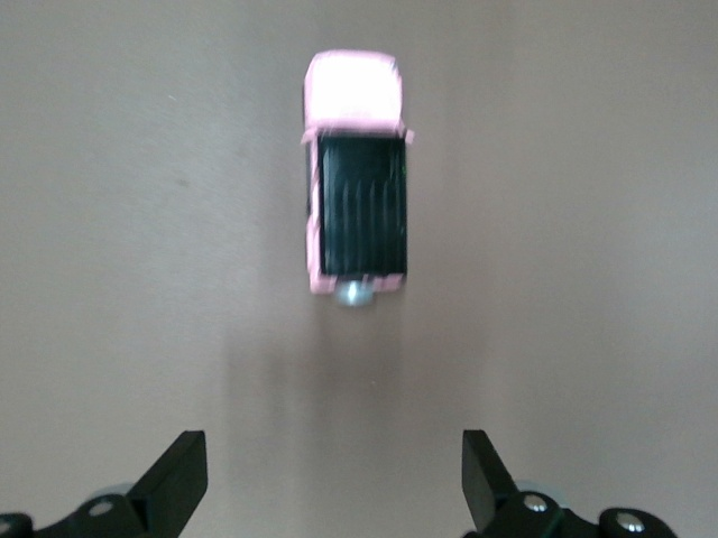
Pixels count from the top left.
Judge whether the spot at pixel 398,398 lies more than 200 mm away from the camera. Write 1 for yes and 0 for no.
1
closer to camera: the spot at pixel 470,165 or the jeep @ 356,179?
the jeep @ 356,179
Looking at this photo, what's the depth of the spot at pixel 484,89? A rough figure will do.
approximately 253 mm
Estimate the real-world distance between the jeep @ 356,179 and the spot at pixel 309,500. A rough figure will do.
approximately 184 mm
